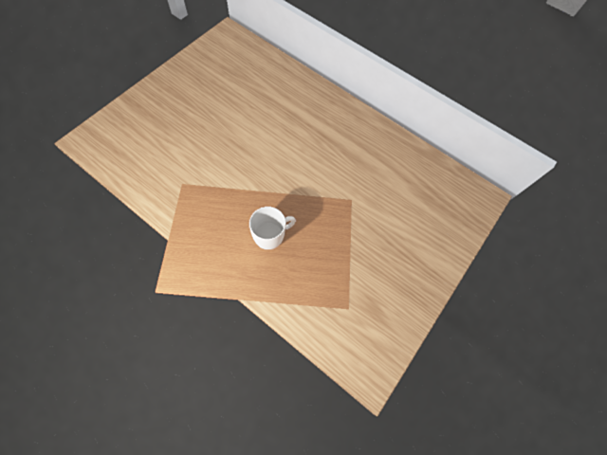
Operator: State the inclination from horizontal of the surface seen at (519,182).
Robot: 90 degrees.
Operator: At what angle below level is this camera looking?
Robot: 67 degrees.
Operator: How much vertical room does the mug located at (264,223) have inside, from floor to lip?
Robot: 0.077 m.
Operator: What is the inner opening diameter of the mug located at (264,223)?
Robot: 0.078 m.
